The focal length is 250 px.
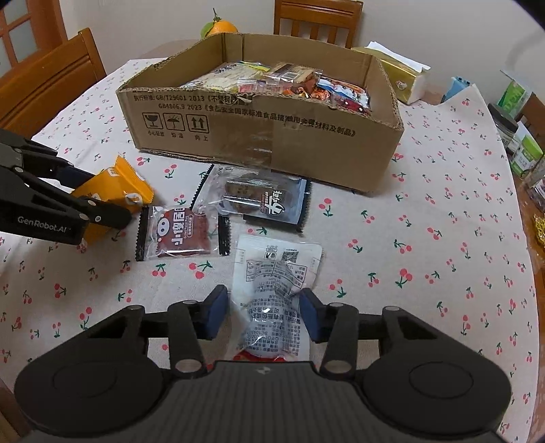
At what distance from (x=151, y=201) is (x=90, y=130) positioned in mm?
218

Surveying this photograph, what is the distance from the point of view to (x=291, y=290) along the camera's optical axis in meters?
0.159

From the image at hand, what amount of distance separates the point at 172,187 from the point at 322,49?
307 millimetres

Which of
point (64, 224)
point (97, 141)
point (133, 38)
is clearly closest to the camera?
point (64, 224)

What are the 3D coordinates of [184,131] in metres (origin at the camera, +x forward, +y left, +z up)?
(0.206, 0.071, 0.092)

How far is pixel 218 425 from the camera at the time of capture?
3.8 centimetres

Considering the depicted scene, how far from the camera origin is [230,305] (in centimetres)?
16.2

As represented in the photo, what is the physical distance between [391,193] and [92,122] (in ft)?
1.340

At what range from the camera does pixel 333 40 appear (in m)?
0.857

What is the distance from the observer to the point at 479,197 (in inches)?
9.04

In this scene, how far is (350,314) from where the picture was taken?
86mm

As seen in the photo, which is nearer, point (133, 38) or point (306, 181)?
point (306, 181)

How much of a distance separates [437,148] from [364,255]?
0.746ft

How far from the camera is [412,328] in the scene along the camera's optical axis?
0.245ft

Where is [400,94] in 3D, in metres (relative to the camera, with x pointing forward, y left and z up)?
(0.331, -0.228, 0.231)

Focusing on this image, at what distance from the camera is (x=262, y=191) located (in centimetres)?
19.3

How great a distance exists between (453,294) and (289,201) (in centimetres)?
16.2

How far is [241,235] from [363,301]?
102 millimetres

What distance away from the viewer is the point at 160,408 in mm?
40

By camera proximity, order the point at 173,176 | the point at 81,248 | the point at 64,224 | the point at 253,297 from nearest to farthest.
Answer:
the point at 64,224 < the point at 253,297 < the point at 81,248 < the point at 173,176

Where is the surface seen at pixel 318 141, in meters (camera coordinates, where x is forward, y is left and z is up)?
(0.183, -0.042, 0.071)

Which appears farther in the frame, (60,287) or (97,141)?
(97,141)

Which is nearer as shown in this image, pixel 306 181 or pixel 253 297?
pixel 253 297
